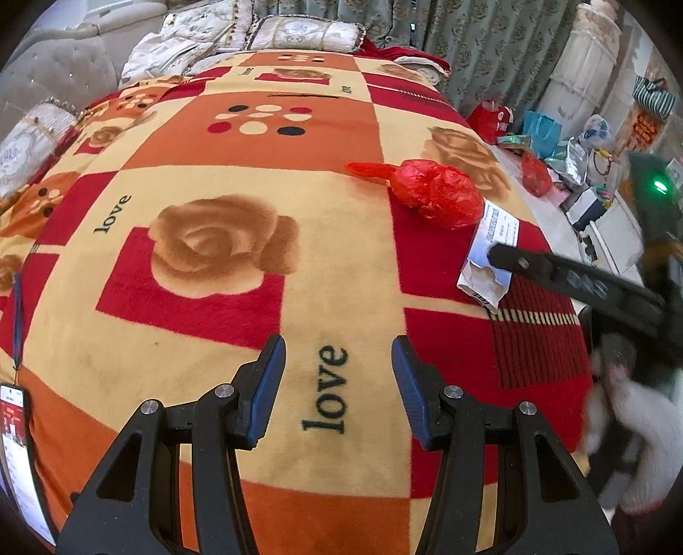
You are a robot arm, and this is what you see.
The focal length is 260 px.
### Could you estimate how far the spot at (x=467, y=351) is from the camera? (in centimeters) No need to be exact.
The depth is 17 cm.

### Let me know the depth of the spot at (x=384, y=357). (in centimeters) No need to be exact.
About 16 cm from the camera.

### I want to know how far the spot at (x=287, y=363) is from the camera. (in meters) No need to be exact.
Looks like 0.15 m.

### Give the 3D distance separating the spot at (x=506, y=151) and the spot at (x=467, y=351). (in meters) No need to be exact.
They're about 2.15 m apart.

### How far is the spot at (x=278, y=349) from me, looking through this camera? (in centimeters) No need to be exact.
The spot at (x=278, y=349) sits about 11 cm away.

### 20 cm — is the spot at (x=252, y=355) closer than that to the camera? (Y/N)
Y

